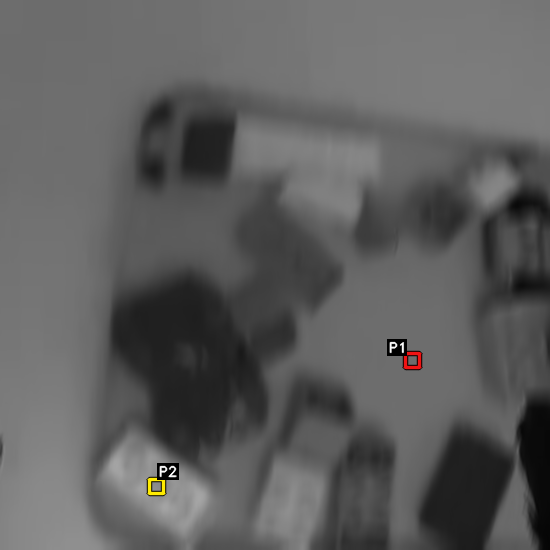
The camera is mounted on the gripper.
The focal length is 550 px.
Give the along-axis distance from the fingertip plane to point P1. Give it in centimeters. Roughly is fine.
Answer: 20 cm
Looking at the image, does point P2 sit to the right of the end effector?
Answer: no
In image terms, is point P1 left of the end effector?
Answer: no
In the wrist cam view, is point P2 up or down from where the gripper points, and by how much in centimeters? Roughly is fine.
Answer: down: 18 cm
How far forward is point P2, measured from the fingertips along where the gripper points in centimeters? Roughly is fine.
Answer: 13 cm
